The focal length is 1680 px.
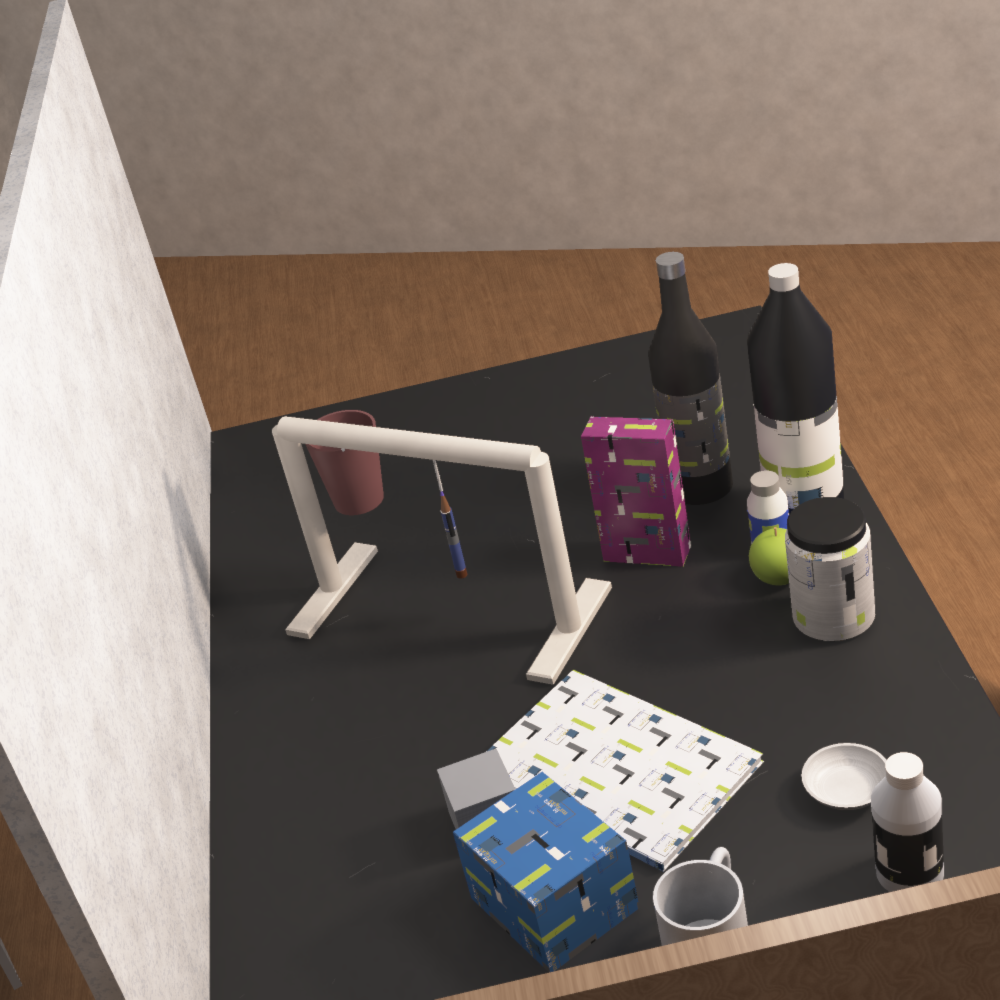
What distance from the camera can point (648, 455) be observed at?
1769mm

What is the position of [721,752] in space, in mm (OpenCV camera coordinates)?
(210, 240, 1594)

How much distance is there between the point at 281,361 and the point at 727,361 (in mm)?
2178

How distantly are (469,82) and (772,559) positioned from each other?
8.791ft

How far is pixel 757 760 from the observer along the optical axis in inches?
62.36

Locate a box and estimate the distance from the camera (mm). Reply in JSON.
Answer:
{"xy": [547, 870], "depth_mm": 1412}

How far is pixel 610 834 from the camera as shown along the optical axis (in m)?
1.432

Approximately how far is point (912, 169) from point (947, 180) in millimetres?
86

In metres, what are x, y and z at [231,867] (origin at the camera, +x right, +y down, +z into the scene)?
(-0.257, 0.351, 1.603)

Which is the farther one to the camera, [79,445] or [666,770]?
[666,770]

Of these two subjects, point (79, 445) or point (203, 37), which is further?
point (203, 37)

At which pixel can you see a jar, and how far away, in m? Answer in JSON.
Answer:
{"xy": [830, 569], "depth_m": 1.646}

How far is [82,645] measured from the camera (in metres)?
1.323

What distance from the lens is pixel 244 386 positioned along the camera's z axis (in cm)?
410.8

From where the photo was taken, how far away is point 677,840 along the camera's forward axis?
4.973ft

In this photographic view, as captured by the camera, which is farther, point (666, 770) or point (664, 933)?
point (666, 770)

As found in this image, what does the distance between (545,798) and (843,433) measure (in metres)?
2.168

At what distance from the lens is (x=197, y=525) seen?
1987 mm

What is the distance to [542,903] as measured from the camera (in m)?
1.389
